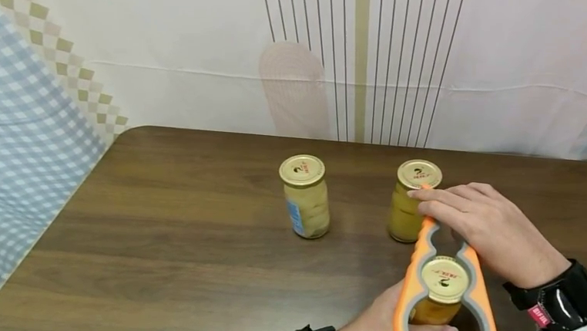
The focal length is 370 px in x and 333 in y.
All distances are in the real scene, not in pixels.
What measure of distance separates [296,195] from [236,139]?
280mm

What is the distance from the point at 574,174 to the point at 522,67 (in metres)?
0.25

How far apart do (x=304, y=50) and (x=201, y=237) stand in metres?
0.33

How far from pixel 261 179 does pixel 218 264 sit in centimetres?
17.6

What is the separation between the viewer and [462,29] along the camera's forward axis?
476 mm

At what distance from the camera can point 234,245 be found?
551mm

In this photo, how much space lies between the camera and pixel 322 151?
0.67 m

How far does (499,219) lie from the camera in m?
0.33

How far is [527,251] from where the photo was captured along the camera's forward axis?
30.6cm

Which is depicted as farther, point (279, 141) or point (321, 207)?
point (279, 141)

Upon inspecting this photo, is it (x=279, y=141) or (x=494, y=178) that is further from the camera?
(x=279, y=141)

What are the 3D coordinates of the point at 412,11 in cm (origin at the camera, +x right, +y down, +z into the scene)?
(14.9, -21.3, 47.1)

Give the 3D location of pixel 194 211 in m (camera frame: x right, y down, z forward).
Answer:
(-0.149, 0.080, 0.605)

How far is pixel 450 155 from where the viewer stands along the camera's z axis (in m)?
0.66

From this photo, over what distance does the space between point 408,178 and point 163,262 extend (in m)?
0.36

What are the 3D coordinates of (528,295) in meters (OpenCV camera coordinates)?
(0.218, 0.133, 0.297)

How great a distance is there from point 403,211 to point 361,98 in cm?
22.5

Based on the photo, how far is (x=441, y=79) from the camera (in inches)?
21.26

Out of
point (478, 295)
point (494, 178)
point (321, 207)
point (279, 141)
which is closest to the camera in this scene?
point (478, 295)

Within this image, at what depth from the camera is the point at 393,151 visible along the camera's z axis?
0.66m

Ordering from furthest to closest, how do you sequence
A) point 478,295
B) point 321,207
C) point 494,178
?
point 494,178
point 321,207
point 478,295

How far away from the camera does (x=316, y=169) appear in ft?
1.50
